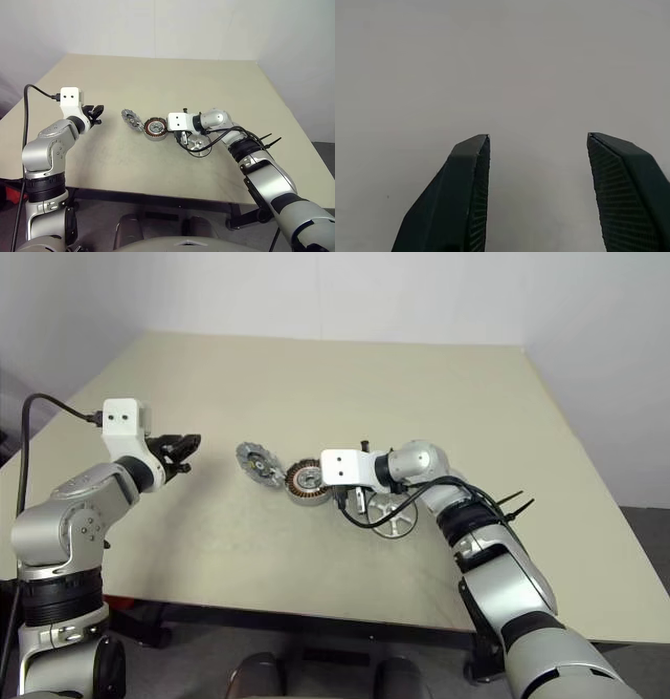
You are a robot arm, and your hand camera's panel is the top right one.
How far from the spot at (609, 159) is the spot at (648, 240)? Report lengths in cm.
2.3
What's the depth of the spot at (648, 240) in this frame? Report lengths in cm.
6.3
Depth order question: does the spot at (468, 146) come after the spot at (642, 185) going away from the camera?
Yes.
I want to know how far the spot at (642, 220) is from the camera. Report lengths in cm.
6.5
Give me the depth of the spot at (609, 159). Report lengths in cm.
8.2
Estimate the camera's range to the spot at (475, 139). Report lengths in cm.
9.6
